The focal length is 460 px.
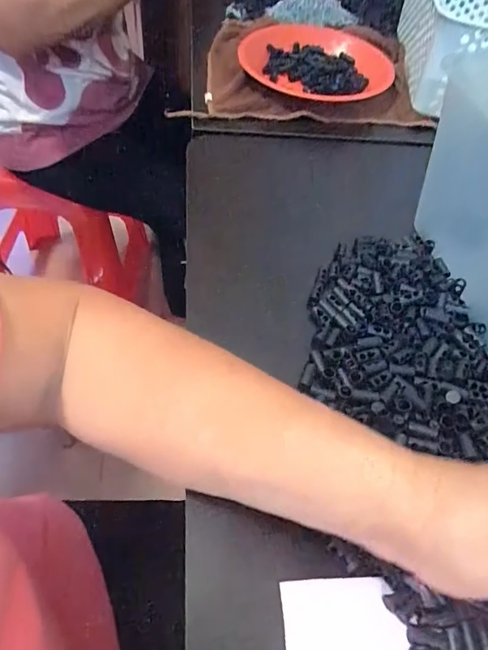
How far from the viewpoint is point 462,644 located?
0.233 m

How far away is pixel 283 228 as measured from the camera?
2.164 ft

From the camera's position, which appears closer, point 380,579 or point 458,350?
point 380,579

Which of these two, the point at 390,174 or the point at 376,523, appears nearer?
the point at 376,523

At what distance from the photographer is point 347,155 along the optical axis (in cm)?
57.7

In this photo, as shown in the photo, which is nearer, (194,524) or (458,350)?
(194,524)

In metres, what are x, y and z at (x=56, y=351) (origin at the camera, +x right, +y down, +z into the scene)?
(-0.107, 0.015, 0.263)

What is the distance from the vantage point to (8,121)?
77.8 cm

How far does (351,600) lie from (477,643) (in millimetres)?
64

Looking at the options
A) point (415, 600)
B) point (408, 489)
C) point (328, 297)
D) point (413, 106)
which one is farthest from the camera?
point (413, 106)

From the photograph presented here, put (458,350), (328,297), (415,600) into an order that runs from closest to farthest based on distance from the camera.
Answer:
(415,600)
(458,350)
(328,297)

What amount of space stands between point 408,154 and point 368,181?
5.7 cm

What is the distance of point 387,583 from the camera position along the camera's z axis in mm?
248

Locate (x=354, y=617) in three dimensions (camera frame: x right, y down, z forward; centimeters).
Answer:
(5.7, 15.2, 24.0)

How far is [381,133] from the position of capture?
1.857ft

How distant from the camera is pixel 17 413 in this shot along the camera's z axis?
0.269m

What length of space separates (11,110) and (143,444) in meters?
0.740

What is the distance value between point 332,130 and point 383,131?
66 millimetres

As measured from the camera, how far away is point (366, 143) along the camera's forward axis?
1.850ft

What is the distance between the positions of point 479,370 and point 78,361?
0.272 metres

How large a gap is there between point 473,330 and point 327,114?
0.333m

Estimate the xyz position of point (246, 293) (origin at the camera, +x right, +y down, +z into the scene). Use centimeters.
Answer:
(0.3, -4.9, 73.0)

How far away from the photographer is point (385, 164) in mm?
586
